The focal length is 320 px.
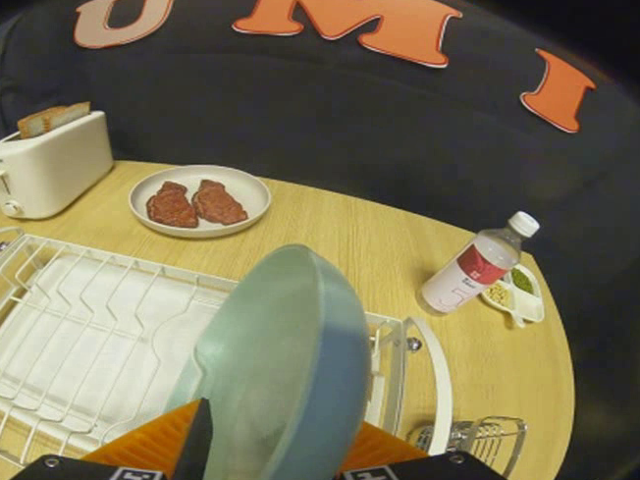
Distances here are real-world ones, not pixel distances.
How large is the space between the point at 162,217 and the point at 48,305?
7.71 inches

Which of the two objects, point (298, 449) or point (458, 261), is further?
point (458, 261)

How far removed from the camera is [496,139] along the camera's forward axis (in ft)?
1.60

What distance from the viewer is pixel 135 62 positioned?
43.7 cm

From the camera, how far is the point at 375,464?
78 millimetres

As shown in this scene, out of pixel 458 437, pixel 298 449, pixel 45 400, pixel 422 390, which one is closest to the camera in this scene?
pixel 298 449

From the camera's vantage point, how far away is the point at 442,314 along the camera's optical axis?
0.39 m

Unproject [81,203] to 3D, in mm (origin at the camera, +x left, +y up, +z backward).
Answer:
(354, 82, -394)

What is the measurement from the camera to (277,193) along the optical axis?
1.697 ft

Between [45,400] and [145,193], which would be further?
[145,193]

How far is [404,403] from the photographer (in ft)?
0.99

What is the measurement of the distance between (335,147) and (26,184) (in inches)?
19.16

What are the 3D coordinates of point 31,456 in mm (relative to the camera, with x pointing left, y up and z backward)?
(255, -221, -134)

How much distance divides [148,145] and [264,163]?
0.798 feet

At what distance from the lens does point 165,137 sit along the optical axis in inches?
21.96

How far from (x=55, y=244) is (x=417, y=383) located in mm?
441

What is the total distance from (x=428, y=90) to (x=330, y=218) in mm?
302

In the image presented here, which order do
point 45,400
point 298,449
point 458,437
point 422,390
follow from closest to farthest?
point 298,449
point 45,400
point 458,437
point 422,390

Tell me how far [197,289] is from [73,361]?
16.1 cm

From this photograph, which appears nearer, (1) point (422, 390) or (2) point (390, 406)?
(2) point (390, 406)

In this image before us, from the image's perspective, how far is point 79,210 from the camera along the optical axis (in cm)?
38.1

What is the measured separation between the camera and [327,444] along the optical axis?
6.6cm

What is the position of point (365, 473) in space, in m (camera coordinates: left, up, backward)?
(-0.018, -0.072, -0.067)
